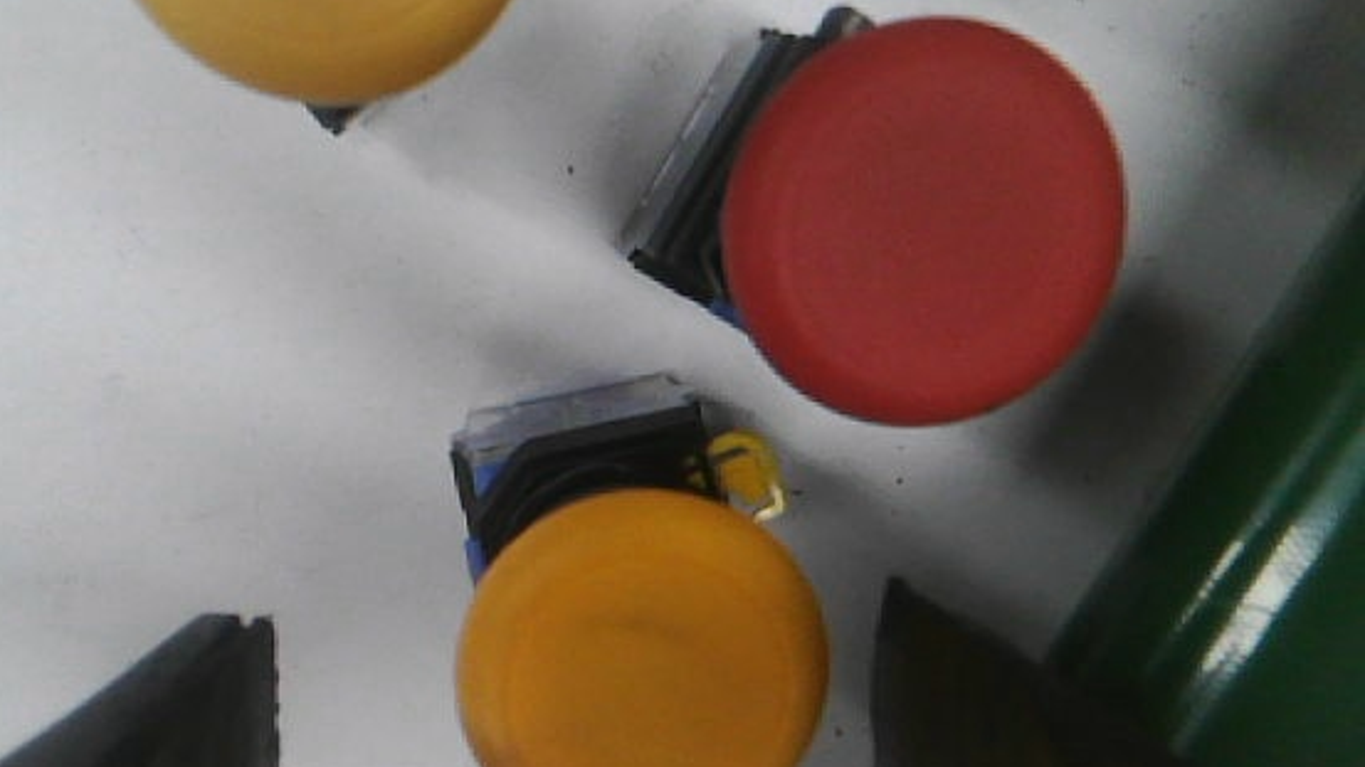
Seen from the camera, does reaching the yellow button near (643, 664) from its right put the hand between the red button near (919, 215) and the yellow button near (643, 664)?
Yes

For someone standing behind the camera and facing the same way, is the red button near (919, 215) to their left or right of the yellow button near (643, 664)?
Right

